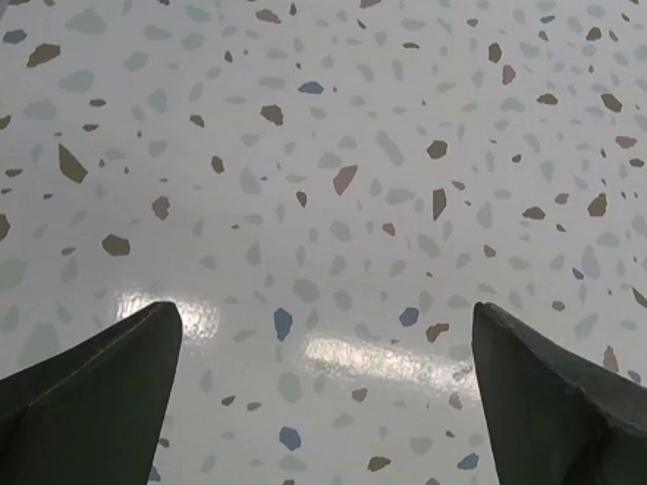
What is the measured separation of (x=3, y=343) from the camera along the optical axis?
1.194 feet

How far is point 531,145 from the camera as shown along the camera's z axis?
456mm

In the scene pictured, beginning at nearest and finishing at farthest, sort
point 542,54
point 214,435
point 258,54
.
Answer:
1. point 214,435
2. point 258,54
3. point 542,54

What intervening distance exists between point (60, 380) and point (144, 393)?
0.104 ft

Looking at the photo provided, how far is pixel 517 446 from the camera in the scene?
10.9 centimetres

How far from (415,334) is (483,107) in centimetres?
19.7

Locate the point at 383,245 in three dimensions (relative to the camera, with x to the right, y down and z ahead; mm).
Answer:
(44, 2, 415)

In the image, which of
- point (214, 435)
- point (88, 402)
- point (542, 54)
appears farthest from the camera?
point (542, 54)

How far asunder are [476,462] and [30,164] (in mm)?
362

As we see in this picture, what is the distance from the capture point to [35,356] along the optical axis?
364mm

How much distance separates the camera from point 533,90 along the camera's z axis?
0.47 metres

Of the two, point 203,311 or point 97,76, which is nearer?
point 203,311

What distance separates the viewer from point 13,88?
0.41m

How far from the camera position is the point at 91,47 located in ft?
1.40

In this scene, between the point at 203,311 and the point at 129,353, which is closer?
the point at 129,353

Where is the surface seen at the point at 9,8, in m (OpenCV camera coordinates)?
(-0.233, -0.175, 0.428)

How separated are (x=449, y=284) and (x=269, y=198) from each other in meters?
0.14

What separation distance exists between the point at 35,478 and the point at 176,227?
0.32 meters

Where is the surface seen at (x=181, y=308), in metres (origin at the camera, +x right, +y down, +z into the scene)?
(-0.093, 0.043, 0.384)

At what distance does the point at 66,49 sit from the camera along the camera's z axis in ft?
1.39

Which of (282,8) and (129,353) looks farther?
(282,8)

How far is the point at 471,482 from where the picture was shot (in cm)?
37.7

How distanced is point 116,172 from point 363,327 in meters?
0.20
